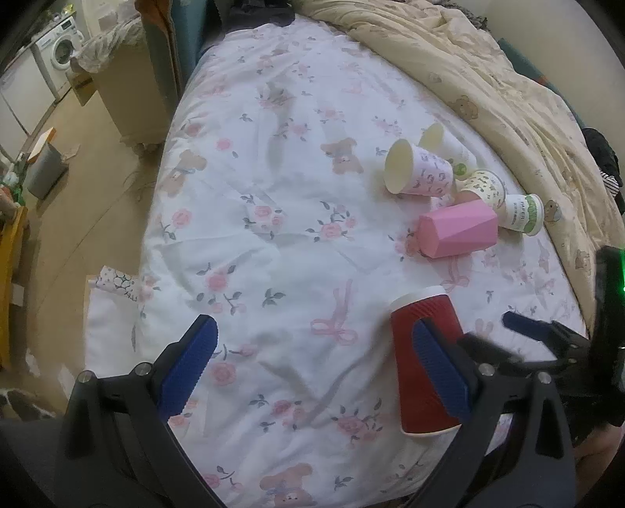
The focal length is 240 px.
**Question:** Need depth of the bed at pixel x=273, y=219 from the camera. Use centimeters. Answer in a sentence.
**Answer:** From the viewpoint of this photo, the bed at pixel x=273, y=219 is 24.8 cm away.

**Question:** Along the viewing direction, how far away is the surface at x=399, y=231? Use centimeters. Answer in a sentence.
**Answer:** Seen from the camera, the surface at x=399, y=231 lies at a depth of 27.2 cm.

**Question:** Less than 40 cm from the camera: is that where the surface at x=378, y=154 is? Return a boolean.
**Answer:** true

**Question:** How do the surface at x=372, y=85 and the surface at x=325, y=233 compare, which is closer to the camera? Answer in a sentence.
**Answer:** The surface at x=372, y=85 and the surface at x=325, y=233 differ in depth, and the closer of them is the surface at x=325, y=233.

